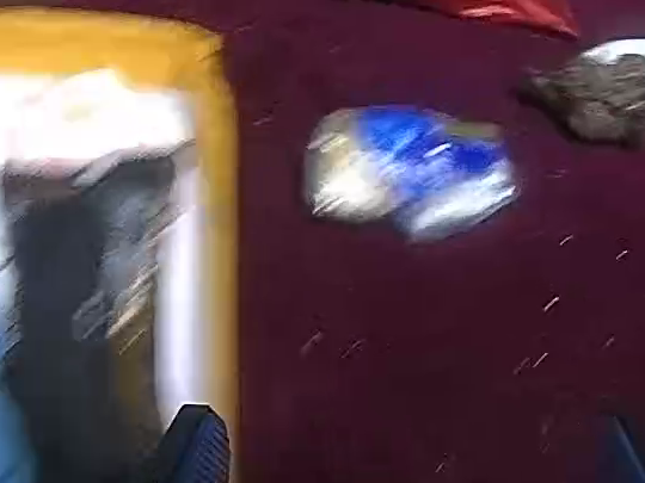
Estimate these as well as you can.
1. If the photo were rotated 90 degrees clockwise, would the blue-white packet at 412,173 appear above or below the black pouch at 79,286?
below
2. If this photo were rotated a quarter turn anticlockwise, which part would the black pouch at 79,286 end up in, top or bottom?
bottom
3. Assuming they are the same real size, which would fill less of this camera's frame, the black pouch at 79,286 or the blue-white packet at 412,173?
the blue-white packet
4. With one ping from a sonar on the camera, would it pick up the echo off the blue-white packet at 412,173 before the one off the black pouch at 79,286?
no
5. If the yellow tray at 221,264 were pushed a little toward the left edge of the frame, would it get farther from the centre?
yes
